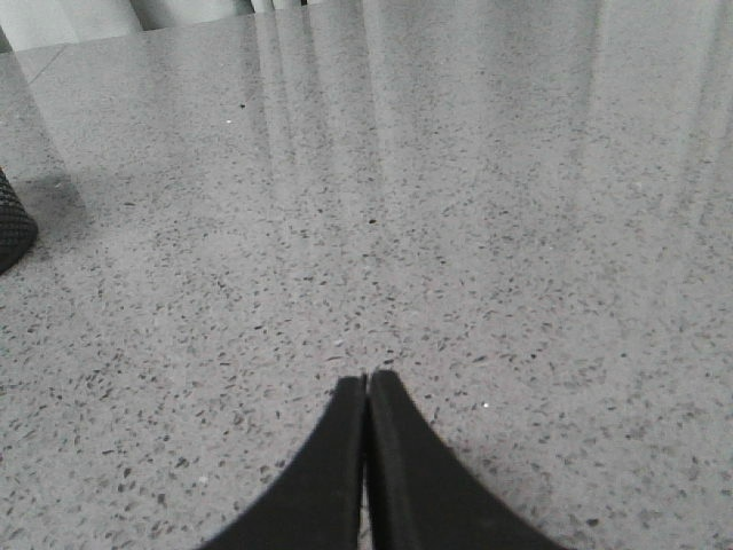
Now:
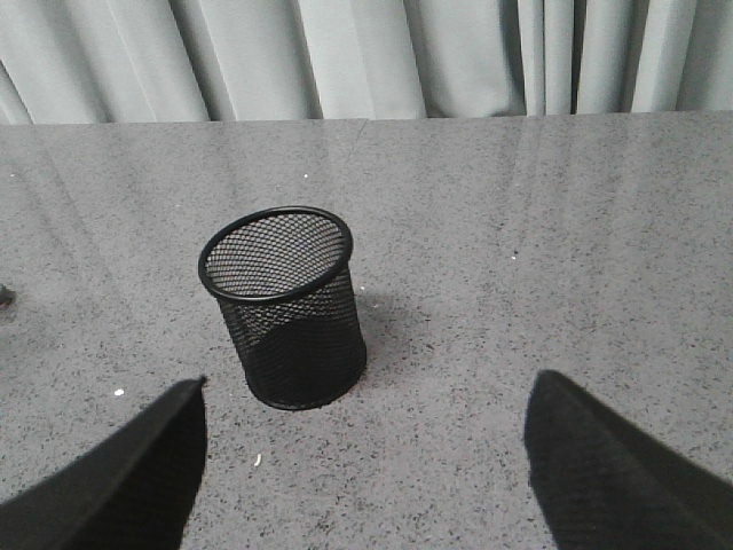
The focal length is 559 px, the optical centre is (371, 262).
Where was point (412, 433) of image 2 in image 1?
[95, 290]
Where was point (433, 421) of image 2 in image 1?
[127, 270]
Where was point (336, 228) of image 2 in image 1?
out of view
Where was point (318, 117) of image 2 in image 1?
[6, 50]
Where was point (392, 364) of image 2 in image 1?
[73, 233]
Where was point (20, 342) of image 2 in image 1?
out of view
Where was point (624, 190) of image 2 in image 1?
[357, 44]
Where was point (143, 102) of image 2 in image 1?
out of view
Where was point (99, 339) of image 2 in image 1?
out of view
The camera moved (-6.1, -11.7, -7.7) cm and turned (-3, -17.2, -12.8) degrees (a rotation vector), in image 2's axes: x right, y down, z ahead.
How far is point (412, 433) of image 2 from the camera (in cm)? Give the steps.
In image 1: (95, 290)
Lens distortion: small
Corrected for the turn = (95, 290) rotated by (3, 17.2, 12.8) degrees = (284, 221)
Shift in y = 221 - 433 = -212 px
Pixels from centre = 221 - 262 = -41 px
Depth = (focal length * move down - pixels from centre * move ahead) / shift = (559 * (-11.7) - (-41) * (-7.7)) / (-212) = (-6540.3 - 315.7) / (-212) = -6856 / (-212) = 32.3 cm
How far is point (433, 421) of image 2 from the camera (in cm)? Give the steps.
In image 1: (127, 270)
Lens distortion: small
Corrected for the turn = (127, 270) rotated by (3, 17.2, 12.8) degrees = (314, 209)
Shift in y = 209 - 421 = -212 px
Pixels from centre = 209 - 262 = -53 px
Depth = (focal length * move down - pixels from centre * move ahead) / shift = (559 * (-11.7) - (-53) * (-7.7)) / (-212) = (-6540.3 - 408.1) / (-212) = -6948.4 / (-212) = 32.8 cm
